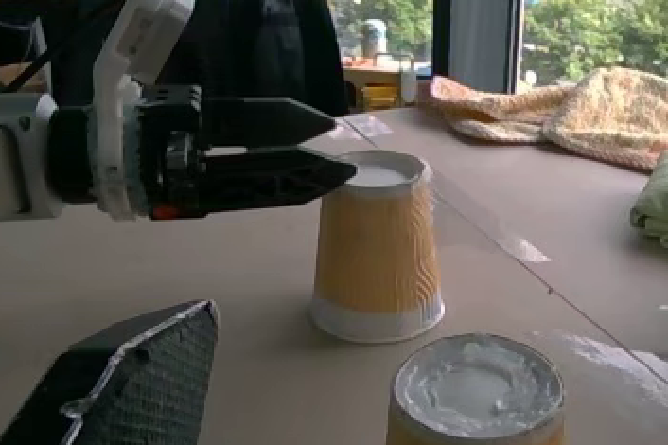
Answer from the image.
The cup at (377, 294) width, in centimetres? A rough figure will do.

6 cm.

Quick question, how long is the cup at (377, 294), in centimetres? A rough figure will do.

10 cm.

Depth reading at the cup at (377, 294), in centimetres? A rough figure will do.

39 cm.

